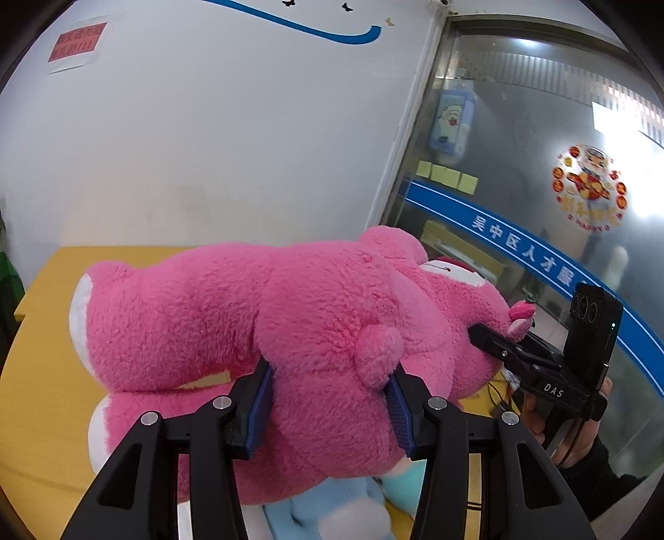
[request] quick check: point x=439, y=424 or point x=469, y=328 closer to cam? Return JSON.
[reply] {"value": "point x=439, y=424"}
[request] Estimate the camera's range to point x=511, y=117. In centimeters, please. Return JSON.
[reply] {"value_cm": 62.2}
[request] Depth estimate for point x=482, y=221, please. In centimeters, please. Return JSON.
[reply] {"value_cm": 80.1}
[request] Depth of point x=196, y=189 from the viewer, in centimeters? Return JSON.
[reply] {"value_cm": 73.1}
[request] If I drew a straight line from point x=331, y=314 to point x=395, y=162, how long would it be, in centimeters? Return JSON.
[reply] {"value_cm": 113.8}
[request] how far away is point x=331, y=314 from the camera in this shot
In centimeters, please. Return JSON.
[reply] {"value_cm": 9.4}
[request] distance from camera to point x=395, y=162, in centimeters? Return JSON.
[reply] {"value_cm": 103.1}
